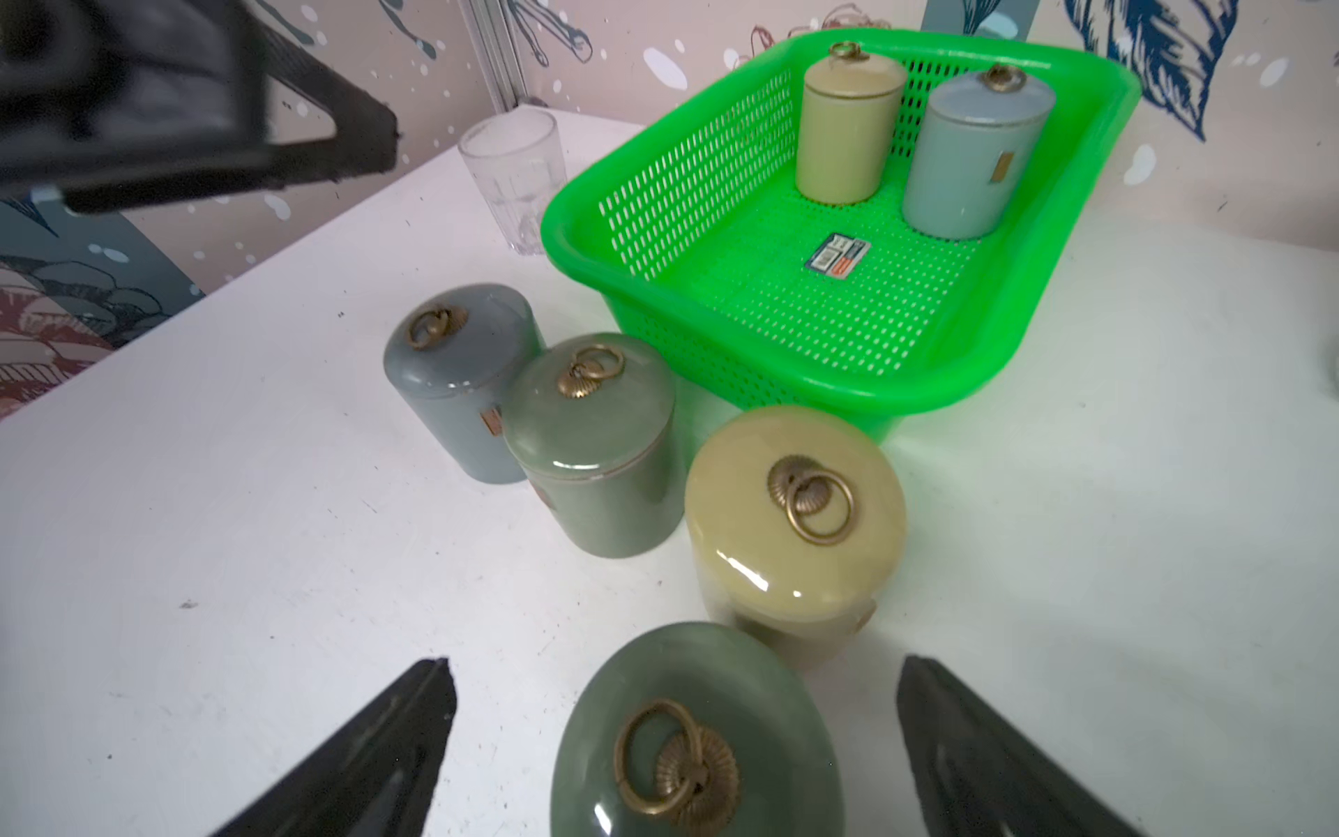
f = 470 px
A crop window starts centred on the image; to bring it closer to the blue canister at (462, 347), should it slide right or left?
left
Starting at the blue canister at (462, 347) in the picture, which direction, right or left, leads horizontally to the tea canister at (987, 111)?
right
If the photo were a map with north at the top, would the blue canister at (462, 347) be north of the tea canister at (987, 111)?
no
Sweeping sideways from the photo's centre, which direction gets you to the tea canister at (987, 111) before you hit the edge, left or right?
right
